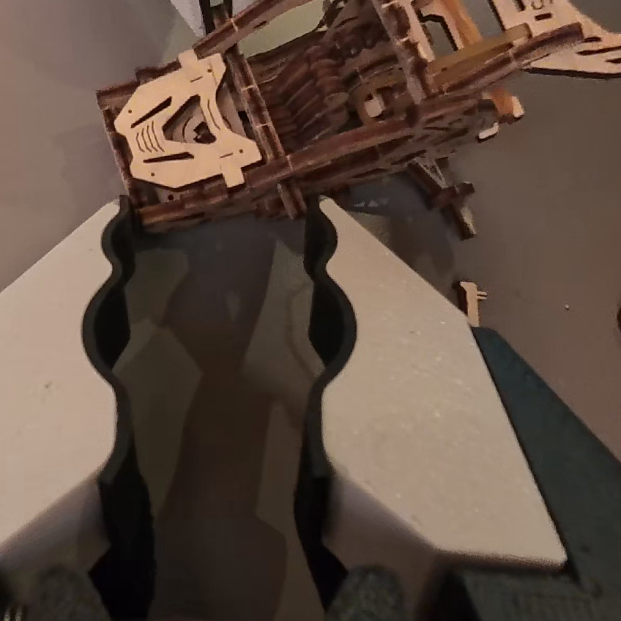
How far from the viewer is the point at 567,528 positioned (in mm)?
71

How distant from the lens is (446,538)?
0.068 metres

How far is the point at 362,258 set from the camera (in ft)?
0.362

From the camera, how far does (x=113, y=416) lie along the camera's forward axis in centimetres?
7.6

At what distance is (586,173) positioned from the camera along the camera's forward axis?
0.687 feet

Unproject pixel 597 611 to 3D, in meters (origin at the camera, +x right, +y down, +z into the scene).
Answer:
(0.027, 0.029, 0.065)

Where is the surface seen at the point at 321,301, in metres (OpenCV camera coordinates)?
(0.001, -0.002, 0.106)

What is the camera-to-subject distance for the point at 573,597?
0.065m

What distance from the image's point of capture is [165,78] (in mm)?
130

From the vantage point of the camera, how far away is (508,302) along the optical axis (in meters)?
0.187

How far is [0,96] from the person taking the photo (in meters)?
0.140

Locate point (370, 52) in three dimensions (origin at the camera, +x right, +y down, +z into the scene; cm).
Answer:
(1.3, -5.8, 13.1)
